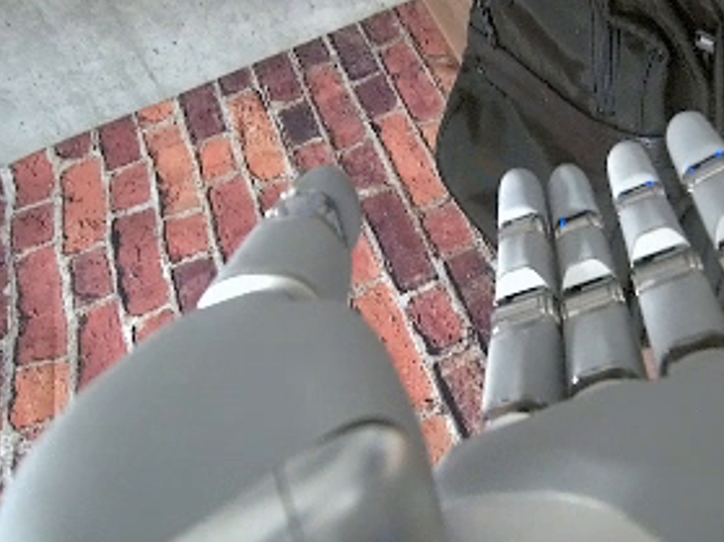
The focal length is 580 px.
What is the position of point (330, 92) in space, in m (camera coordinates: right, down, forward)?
(-0.044, -0.293, 1.066)

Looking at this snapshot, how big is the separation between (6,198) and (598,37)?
3.389 ft

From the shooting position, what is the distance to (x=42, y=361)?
896 millimetres

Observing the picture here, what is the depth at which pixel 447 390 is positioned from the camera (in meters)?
0.729

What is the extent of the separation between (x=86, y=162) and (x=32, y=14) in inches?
8.86

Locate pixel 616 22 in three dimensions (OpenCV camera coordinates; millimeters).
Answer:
(137, -125, 285)

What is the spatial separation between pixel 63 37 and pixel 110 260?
1.313ft

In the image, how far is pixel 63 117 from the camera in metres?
1.239

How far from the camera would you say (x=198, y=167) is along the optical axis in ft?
3.442

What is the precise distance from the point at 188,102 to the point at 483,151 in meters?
0.795

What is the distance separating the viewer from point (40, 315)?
947mm

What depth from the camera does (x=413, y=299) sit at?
31.90 inches

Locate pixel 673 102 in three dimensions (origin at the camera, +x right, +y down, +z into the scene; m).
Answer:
(0.169, -0.085, 0.281)

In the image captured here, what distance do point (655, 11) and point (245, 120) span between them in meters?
0.889

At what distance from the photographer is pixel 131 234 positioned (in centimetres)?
99.7

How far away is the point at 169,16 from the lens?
3.721ft

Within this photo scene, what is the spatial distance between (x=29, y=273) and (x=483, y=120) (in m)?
0.772

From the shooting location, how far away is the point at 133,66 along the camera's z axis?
3.902 ft
